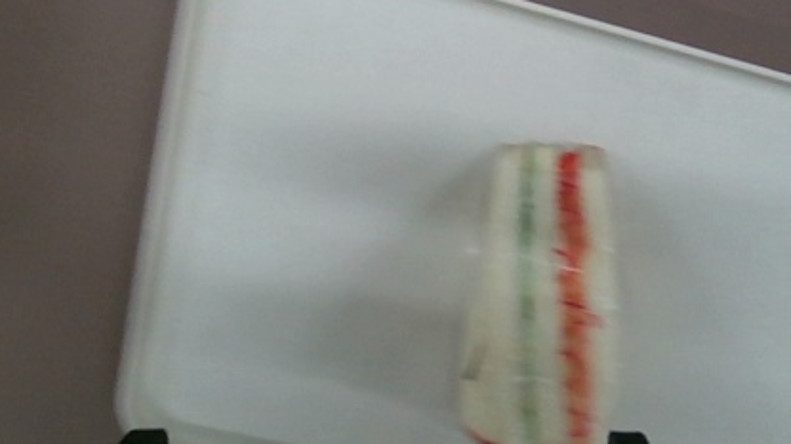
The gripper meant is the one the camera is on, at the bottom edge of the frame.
Robot, how far forward along the tool axis is the sandwich from your fingertips, in meters? Answer: 0.138 m
Going 0.3 m along the direction the fingers point: short of the tray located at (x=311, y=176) still? Write 1 for yes and 0 for no. Answer: 0
Need the left-right offset of the sandwich wrt the fingertips. Give it in meters. Answer: 0.052 m to the right
In end-effector terms, how much left/right and up/down until the tool tip points at the tray, in meters? Answer: 0.052 m to the left, 0.034 m up
